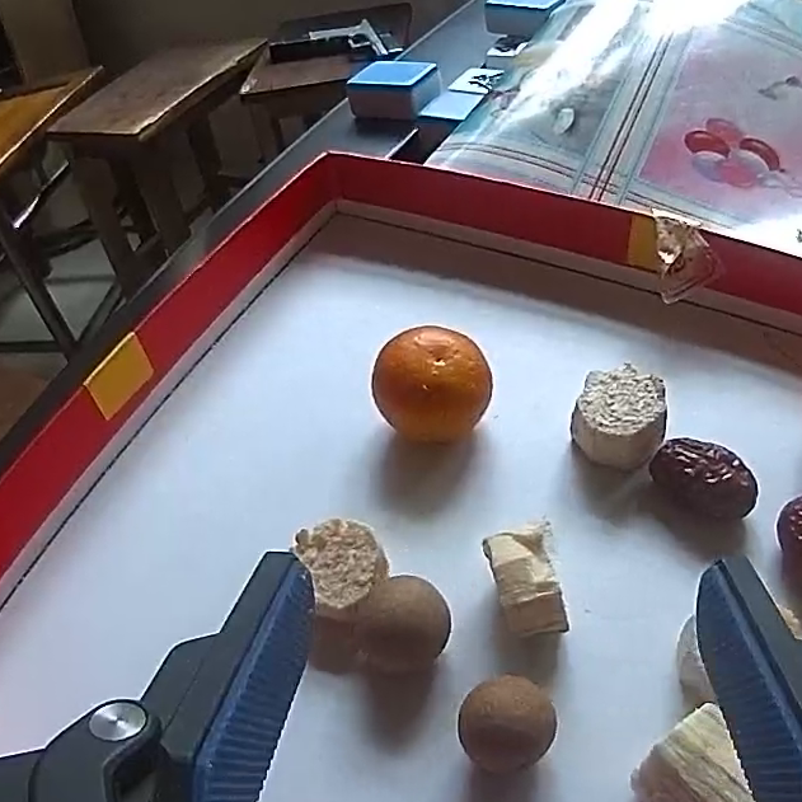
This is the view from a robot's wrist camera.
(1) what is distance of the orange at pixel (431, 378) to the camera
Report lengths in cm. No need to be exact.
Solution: Its depth is about 21cm.
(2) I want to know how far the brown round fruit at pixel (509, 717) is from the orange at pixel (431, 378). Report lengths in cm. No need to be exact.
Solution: Somewhere around 9cm.
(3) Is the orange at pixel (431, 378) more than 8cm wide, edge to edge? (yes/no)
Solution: no
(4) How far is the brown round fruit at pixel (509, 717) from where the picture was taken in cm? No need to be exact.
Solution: I'd say 15cm.
